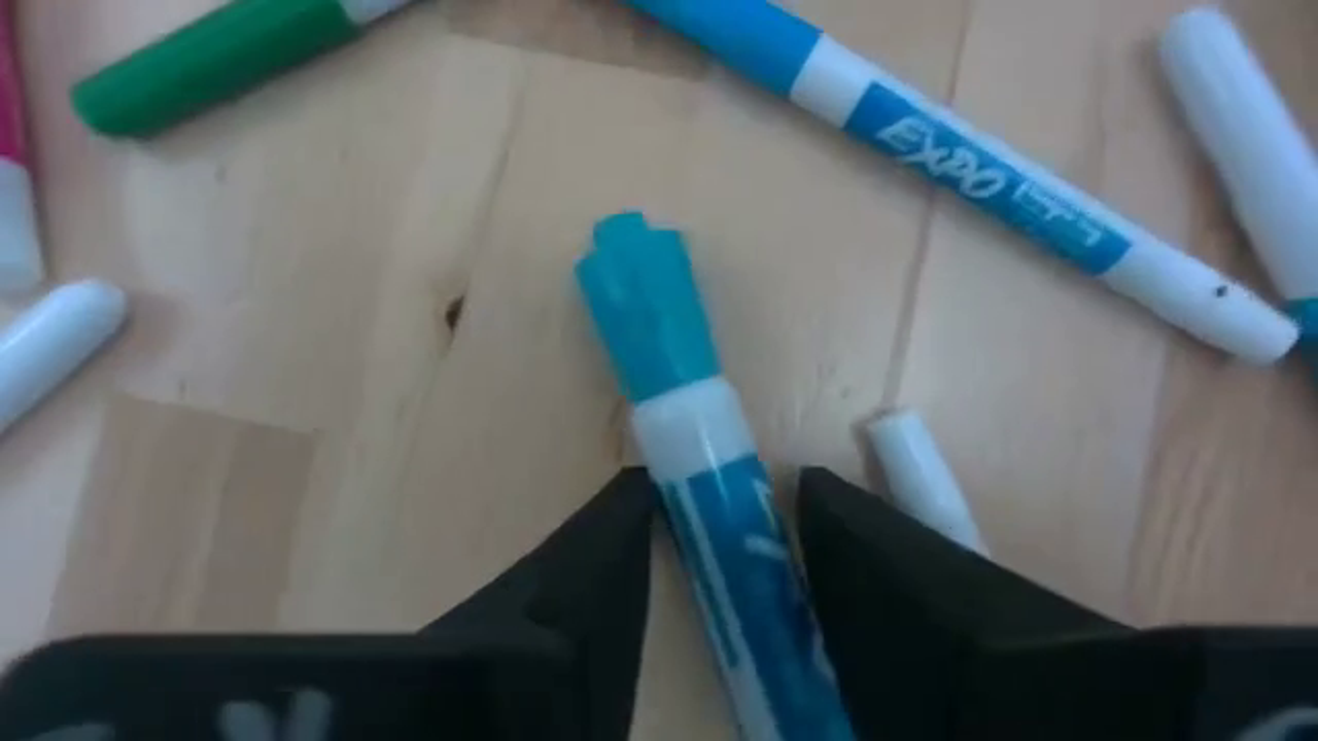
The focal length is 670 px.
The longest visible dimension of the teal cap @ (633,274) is 28mm.
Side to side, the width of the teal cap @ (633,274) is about 17mm.
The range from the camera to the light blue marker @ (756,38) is 107mm.
